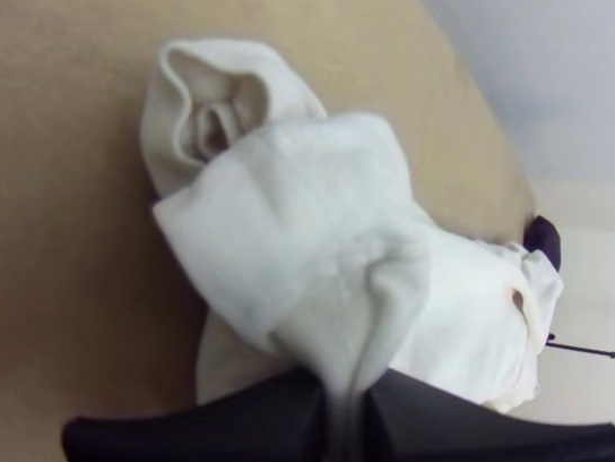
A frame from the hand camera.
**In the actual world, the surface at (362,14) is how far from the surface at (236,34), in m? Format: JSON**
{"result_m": 0.091}

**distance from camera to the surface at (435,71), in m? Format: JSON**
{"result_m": 0.261}

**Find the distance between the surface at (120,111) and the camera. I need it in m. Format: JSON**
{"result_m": 0.094}

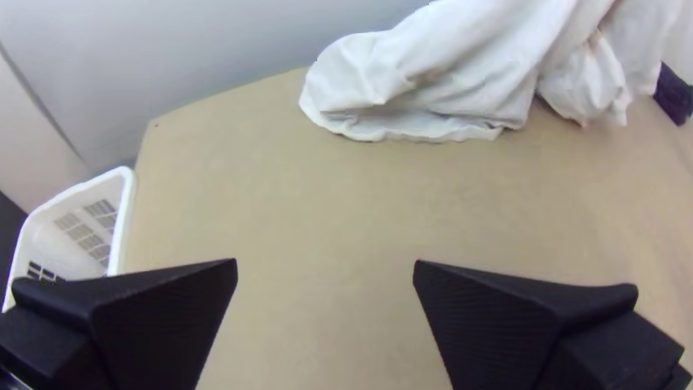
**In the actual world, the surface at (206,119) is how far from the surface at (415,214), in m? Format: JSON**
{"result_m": 0.362}

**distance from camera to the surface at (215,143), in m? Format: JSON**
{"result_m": 0.407}

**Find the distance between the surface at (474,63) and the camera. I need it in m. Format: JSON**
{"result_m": 0.309}

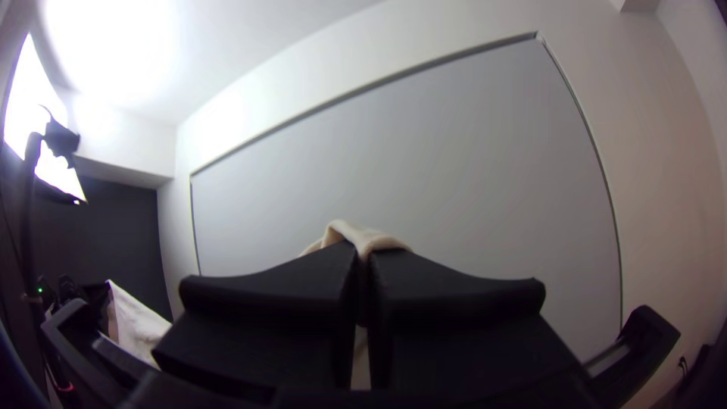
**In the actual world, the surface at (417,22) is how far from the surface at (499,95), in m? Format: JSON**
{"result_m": 0.417}

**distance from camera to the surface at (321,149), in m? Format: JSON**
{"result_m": 0.937}

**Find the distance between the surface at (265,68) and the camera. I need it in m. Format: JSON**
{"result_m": 1.090}

